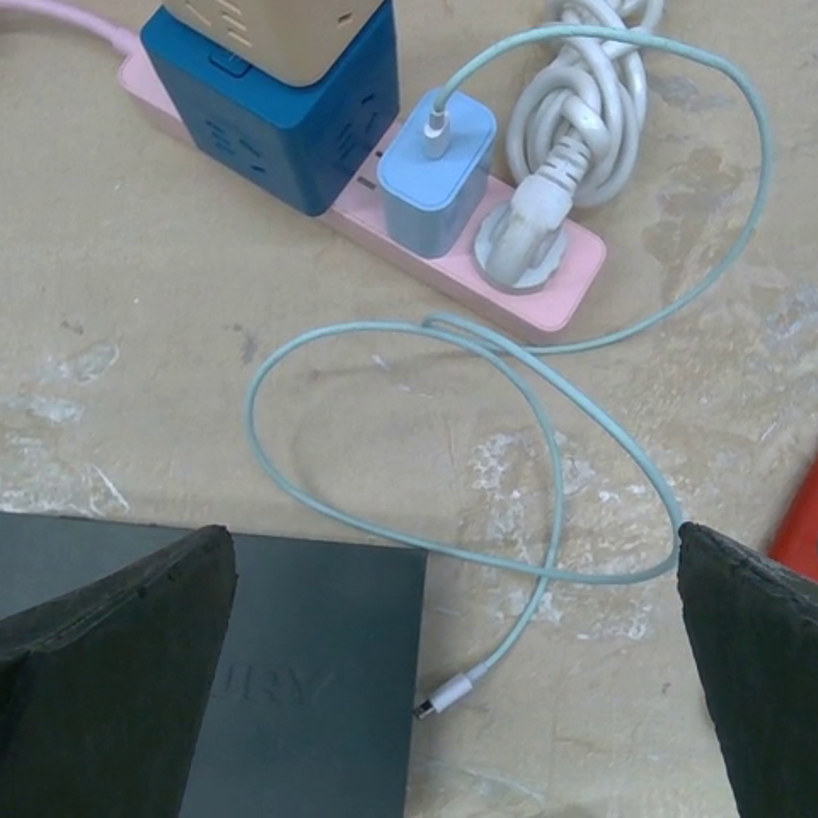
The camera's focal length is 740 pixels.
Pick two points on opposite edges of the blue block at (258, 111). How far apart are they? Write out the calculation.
Real span ≈ 7.7 cm
Endpoints: (179, 114), (397, 106)
Span in pixels = sqrt((397 - 179)^2 + (114 - 106)^2) = 218 px
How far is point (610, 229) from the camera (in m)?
0.31
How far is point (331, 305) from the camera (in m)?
0.30
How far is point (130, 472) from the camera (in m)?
0.28
